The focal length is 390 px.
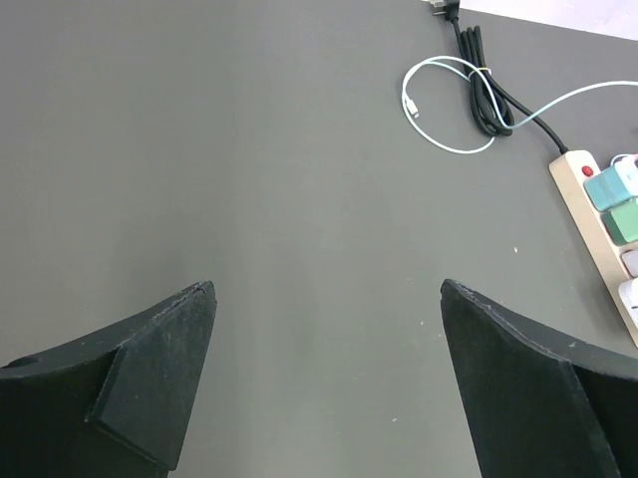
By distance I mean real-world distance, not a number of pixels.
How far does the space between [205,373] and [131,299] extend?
0.09 metres

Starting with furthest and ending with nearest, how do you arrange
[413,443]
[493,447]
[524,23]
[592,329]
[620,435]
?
[524,23]
[592,329]
[413,443]
[493,447]
[620,435]

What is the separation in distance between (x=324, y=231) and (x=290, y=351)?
0.395 ft

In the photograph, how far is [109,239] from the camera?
333mm

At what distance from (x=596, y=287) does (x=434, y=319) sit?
224 millimetres

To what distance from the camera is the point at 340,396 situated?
33.3cm

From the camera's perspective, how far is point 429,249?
413 millimetres

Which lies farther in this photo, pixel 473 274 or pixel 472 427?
pixel 473 274

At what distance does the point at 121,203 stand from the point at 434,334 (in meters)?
0.32

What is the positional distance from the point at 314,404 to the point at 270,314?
0.09 meters

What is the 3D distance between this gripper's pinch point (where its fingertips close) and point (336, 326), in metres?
0.21

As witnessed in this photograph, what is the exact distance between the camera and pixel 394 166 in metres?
0.44

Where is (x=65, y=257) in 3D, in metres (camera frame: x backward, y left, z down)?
(-0.319, 0.214, 0.015)

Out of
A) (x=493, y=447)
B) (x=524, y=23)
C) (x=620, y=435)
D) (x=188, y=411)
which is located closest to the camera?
(x=620, y=435)

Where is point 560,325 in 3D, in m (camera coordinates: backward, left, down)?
(-0.419, -0.257, 0.093)

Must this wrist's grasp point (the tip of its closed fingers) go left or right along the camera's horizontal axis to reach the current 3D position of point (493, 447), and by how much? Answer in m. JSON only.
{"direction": "right", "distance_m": 0.044}

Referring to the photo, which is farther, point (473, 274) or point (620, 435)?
point (473, 274)

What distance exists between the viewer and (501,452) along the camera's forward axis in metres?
0.10

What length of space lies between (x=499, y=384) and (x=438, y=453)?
0.29m

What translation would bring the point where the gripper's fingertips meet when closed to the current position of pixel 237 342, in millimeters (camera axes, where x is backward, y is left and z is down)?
(-180, 74, 68)

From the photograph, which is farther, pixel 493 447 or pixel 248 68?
pixel 248 68

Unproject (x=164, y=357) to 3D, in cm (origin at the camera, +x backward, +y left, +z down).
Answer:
(-10.6, 4.4, 3.2)

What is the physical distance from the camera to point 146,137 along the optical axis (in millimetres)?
378

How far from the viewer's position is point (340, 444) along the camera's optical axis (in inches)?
12.55

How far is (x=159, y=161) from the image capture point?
0.37 metres

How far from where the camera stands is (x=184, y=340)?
4.72 inches

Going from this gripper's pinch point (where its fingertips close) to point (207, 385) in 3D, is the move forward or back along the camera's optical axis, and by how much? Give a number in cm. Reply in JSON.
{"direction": "forward", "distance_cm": 16.1}
